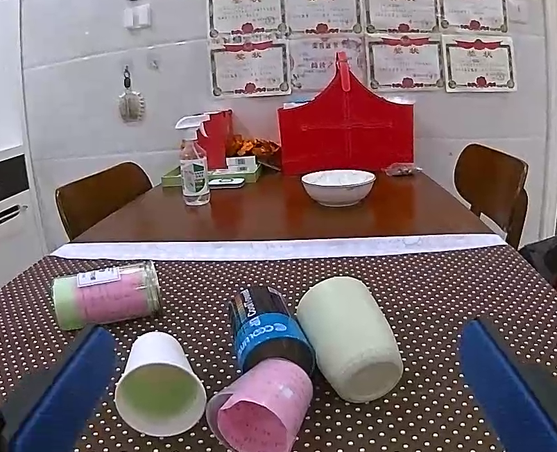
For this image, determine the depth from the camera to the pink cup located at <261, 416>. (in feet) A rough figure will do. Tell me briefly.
Depth: 1 foot.

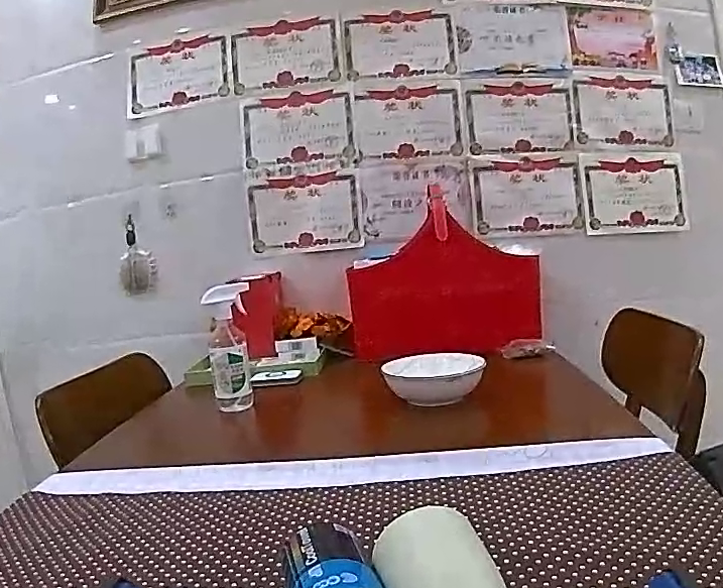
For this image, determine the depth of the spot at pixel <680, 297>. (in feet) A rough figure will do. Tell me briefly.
Depth: 5 feet.

